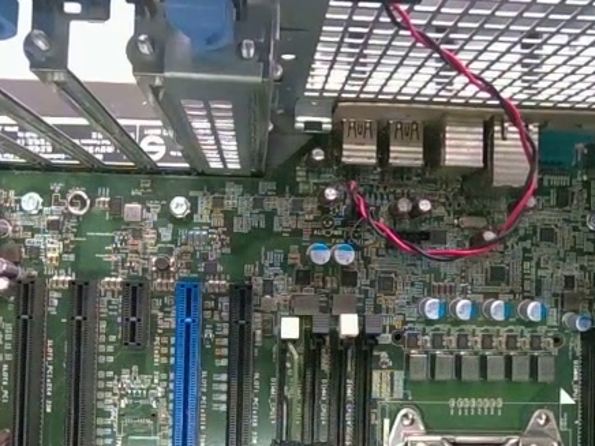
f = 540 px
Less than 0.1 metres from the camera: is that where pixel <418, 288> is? No.
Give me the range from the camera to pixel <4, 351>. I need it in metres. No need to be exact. Around 0.20 metres.
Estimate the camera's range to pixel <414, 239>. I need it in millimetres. Around 214 millimetres.
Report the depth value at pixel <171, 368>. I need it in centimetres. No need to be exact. Around 21 centimetres.
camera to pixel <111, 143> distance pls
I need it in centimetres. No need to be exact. Around 18 centimetres.
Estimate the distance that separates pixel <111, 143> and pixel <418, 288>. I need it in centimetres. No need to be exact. Around 13 centimetres.
